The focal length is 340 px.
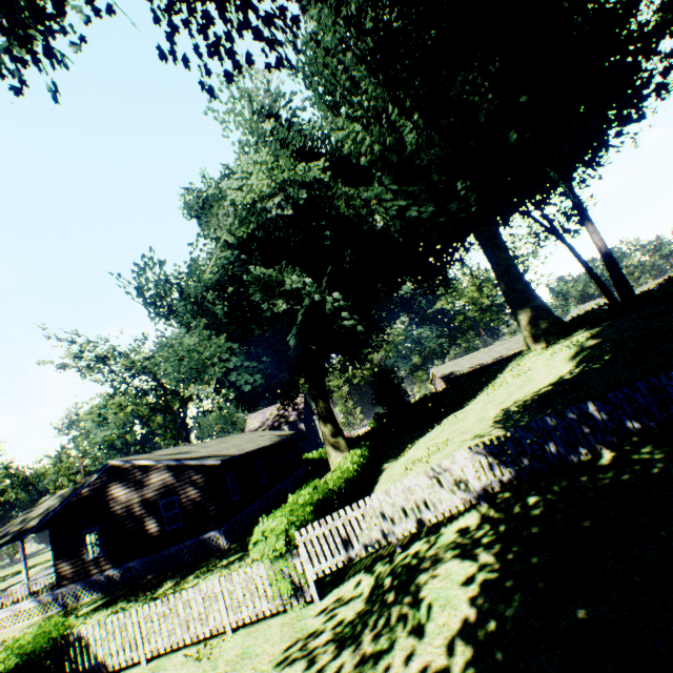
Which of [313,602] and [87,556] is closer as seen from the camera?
[313,602]

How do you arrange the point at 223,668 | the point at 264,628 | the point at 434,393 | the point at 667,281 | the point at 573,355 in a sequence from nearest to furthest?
the point at 223,668, the point at 264,628, the point at 573,355, the point at 667,281, the point at 434,393

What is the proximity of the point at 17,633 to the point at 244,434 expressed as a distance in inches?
795

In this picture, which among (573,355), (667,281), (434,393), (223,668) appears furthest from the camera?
(434,393)

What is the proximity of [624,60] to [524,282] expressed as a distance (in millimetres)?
12421

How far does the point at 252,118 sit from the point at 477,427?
21.6 meters

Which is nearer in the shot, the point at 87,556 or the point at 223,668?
the point at 223,668

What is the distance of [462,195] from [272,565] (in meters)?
17.5

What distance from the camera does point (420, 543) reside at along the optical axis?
28.9 ft

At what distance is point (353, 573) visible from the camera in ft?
30.3

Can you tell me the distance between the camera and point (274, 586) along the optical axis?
8.94m

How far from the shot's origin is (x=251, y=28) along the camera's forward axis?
5.35m

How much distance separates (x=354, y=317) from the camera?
61.2ft

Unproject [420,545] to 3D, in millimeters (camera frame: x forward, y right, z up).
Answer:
(8680, 2156, -5384)

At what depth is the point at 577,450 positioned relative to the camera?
8.59 metres

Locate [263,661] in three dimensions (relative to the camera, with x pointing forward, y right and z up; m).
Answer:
(7.21, -1.57, -6.97)

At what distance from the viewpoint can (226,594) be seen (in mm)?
9062

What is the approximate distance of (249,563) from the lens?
14266 mm

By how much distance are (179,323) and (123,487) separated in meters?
10.2

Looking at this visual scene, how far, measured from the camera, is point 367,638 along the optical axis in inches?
261

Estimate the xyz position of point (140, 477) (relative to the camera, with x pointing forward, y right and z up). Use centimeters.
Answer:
(1970, -1148, -828)

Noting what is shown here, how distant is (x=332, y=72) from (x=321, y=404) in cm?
2164

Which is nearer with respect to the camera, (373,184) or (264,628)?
(264,628)
